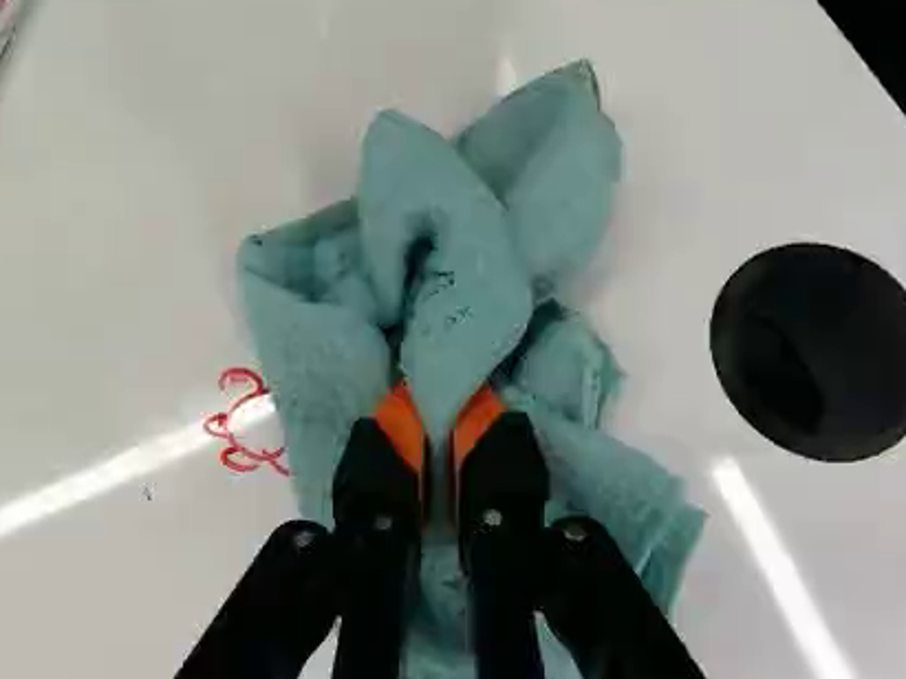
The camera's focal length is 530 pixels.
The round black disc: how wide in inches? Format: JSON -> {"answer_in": 4}
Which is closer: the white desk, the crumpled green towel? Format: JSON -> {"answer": "crumpled green towel"}
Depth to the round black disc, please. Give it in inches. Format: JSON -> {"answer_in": 8}
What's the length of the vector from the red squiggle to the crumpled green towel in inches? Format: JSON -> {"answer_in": 3}
